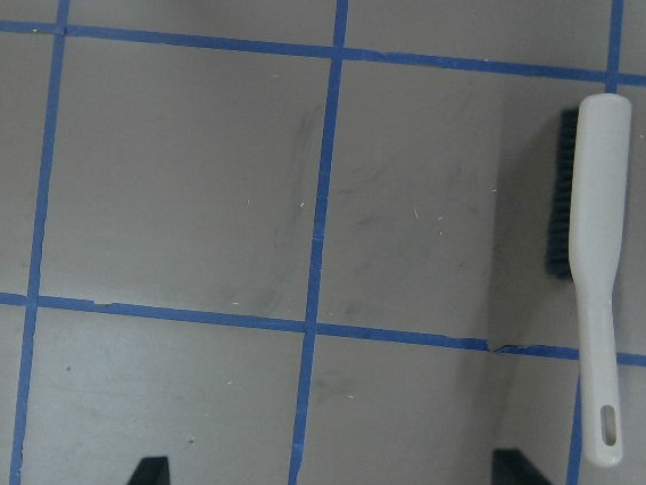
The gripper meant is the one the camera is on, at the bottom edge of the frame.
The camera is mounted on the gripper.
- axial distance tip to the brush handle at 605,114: 258 mm
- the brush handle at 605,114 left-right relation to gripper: right
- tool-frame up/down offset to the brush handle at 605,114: up 154 mm
